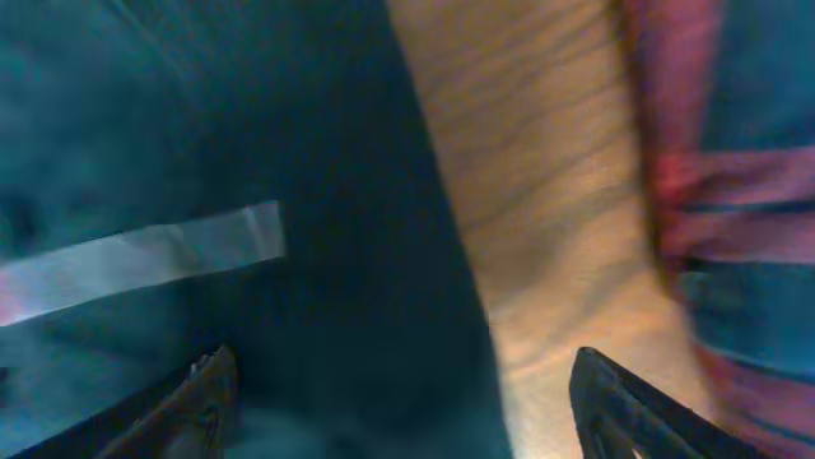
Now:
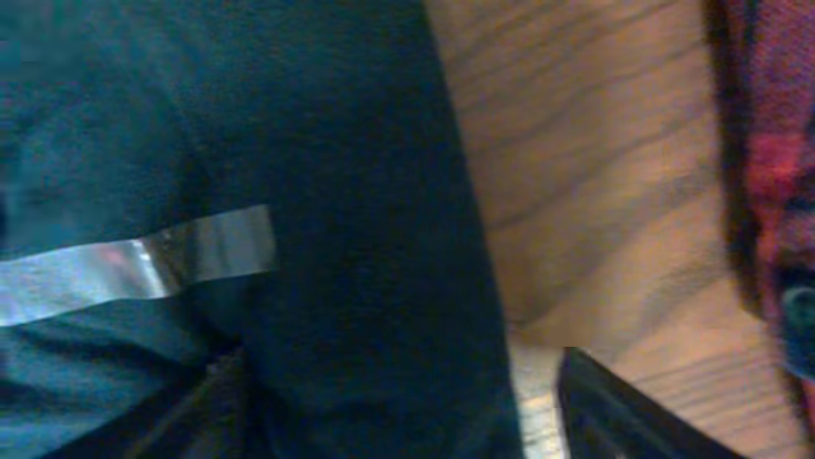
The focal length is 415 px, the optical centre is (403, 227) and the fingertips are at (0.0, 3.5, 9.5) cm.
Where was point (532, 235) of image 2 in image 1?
[494, 235]
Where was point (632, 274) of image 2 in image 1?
[573, 267]
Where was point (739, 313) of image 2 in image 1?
[657, 298]
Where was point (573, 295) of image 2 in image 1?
[528, 285]
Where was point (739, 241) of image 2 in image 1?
[654, 239]
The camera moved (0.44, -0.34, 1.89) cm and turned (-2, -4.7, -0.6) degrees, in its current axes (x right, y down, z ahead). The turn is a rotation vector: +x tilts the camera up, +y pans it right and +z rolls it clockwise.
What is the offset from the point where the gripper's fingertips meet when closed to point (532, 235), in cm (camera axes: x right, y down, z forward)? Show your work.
Same point in image 1: (494, 235)
Lens distortion: small
Corrected for the turn = (494, 235) rotated by (2, 4.7, 0.6) degrees = (530, 222)
Shift in y = 222 - 235 = -13 px
Pixels from centre = 222 - 227 = -5 px
Depth = (focal length · move down - pixels from centre · move ahead) / shift = (415 · (-0.34) - (-5) · 1.89) / (-13) = (-141.1 - (-9.45)) / (-13) = -131.65 / (-13) = 10.1 cm
Right of the camera = (x - centre x) · depth / focal length = (532 - 403) · 10.1 / 415 = 3.1 cm
Down from the camera = (y - centre y) · depth / focal length = (235 - 227) · 10.1 / 415 = 0.2 cm
From the fingertips = (right, down, depth) - fingertips = (3.1, 0.2, 10.1) - (0.0, 3.5, 9.5) = (3.1, -3.3, 0.6) cm
Would closing now pinch that exact spot? no
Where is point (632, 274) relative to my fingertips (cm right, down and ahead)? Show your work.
Same point in image 1: (573, 267)
Lens distortion: small
Corrected for the turn = (573, 267) rotated by (2, 4.7, 0.6) degrees = (613, 256)
Shift in x = 613 - 632 = -19 px
Pixels from centre = 613 - 403 = 210 px
Depth = (focal length · move right - pixels from centre · move ahead) / shift = (415 · 0.44 - 210 · 1.89) / (-19) = (182.6 - 396.9) / (-19) = -214.3 / (-19) = 11.3 cm
Right of the camera = (x - centre x) · depth / focal length = (632 - 403) · 11.3 / 415 = 6.2 cm
Down from the camera = (y - centre y) · depth / focal length = (274 - 227) · 11.3 / 415 = 1.3 cm
From the fingertips = (right, down, depth) - fingertips = (6.2, 1.3, 11.3) - (0.0, 3.5, 9.5) = (6.2, -2.2, 1.8) cm
Would closing now pinch that exact spot? no
